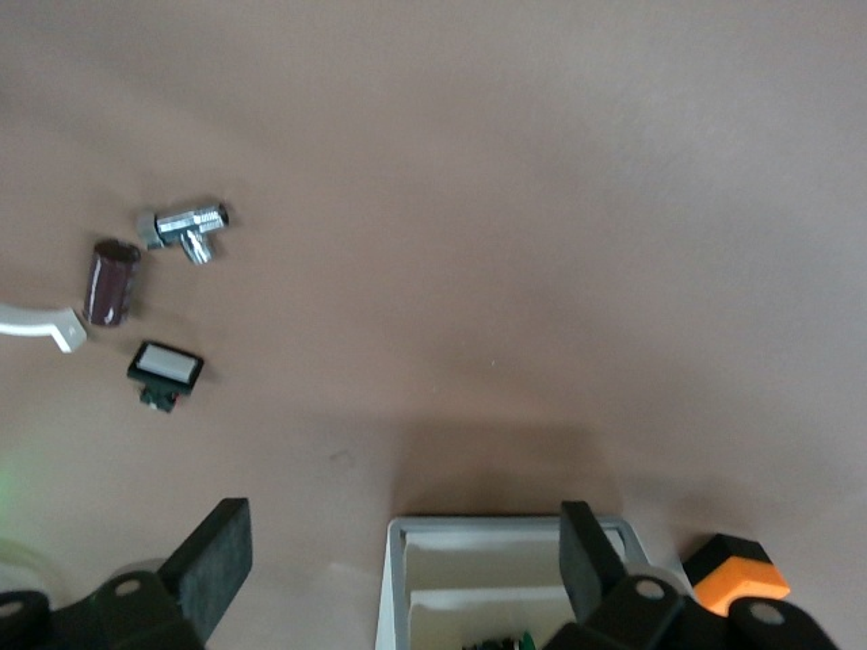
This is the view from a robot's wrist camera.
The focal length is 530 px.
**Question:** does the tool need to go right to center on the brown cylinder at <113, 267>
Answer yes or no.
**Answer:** No.

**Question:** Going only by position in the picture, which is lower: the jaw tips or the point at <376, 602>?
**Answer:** The point at <376, 602>.

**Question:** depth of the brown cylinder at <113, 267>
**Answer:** Roughly 36.4 cm.

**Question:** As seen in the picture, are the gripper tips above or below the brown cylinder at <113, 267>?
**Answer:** Below.

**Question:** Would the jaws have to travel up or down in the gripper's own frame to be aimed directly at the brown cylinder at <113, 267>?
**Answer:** Up.

